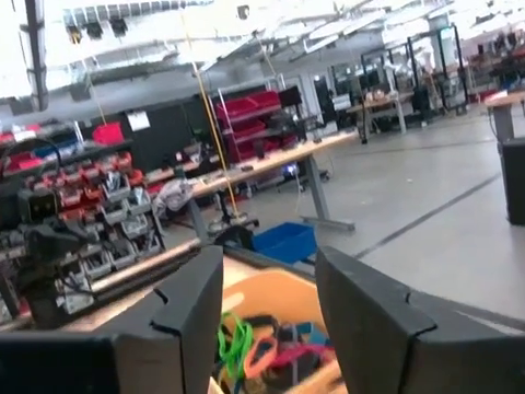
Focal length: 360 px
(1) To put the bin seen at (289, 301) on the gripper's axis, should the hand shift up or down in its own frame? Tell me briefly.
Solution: It's down.
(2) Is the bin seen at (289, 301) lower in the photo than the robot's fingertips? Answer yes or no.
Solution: Yes.
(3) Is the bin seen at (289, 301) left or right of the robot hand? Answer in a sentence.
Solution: In the photo, the bin seen at (289, 301) is found to the right of the gripper.
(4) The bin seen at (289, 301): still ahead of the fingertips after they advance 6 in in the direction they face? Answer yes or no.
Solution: Yes
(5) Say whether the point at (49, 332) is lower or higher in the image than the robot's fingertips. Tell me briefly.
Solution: The point at (49, 332) is lower in the image.
